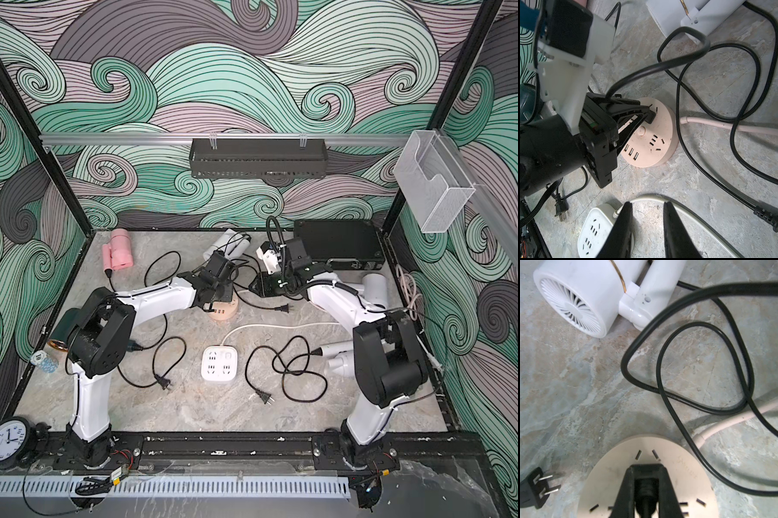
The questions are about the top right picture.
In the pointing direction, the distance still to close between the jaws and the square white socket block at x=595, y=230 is 4 in.
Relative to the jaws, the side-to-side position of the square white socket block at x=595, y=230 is 3 in left.
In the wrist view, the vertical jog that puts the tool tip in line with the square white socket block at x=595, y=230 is 7 in down.
